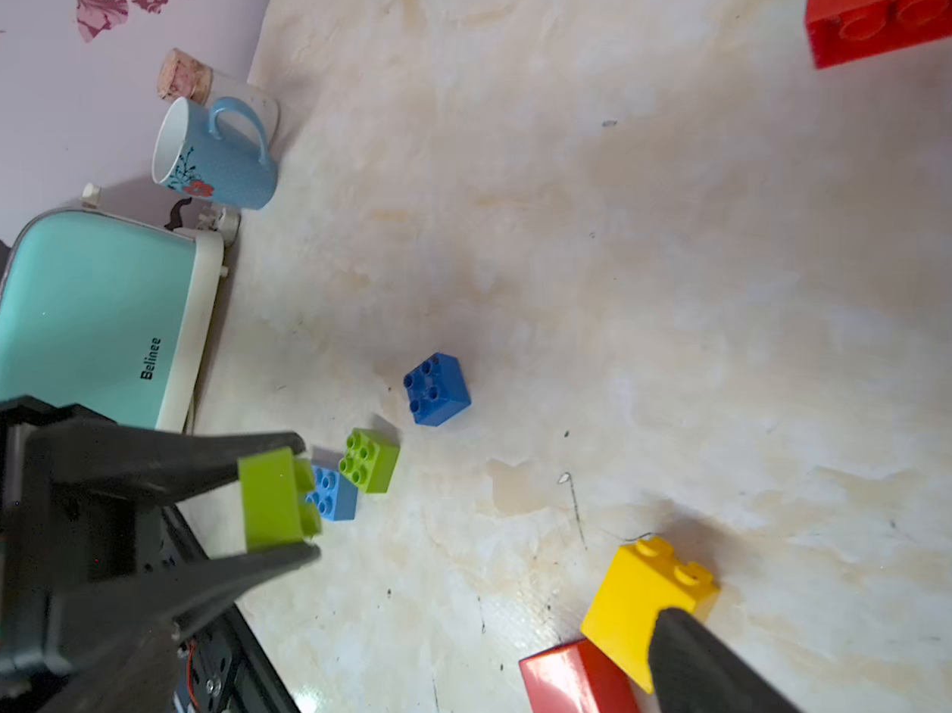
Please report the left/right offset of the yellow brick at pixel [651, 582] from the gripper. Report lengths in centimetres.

Right: 9.1 cm.

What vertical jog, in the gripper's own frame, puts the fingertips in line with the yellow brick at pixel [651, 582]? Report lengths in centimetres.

Down: 7.2 cm.

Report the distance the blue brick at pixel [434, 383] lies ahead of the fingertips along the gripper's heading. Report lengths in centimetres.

20.9 cm.

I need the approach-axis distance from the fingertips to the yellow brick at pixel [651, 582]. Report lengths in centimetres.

7.7 cm.

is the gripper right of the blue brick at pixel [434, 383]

No.

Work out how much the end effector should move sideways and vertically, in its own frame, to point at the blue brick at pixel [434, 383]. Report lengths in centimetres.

Right: 1.1 cm and down: 6.5 cm.

